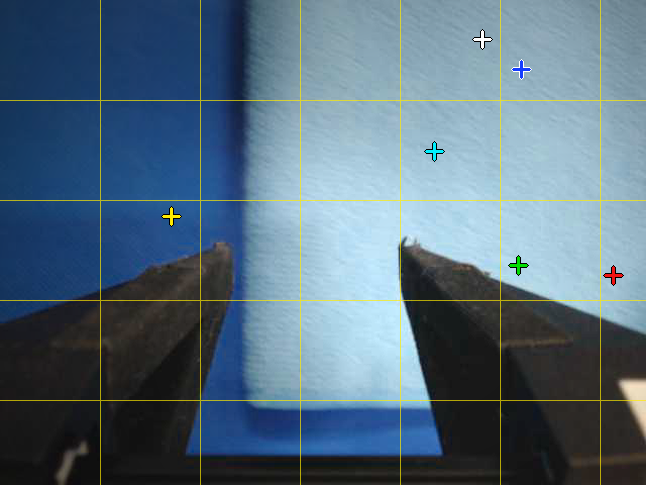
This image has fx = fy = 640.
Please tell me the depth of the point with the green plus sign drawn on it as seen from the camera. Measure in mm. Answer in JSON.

{"value_mm": 199}

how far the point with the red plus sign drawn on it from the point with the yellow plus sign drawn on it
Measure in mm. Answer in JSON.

{"value_mm": 139}

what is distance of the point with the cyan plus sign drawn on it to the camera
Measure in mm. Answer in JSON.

{"value_mm": 202}

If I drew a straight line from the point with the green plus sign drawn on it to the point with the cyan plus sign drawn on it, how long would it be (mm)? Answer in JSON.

{"value_mm": 44}

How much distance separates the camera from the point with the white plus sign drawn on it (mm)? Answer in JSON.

{"value_mm": 200}

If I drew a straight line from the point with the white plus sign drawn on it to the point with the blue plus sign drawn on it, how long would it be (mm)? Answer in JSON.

{"value_mm": 16}

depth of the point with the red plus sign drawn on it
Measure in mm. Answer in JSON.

{"value_mm": 199}

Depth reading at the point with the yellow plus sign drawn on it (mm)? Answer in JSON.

{"value_mm": 199}

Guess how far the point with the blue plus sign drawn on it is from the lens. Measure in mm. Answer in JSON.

{"value_mm": 202}

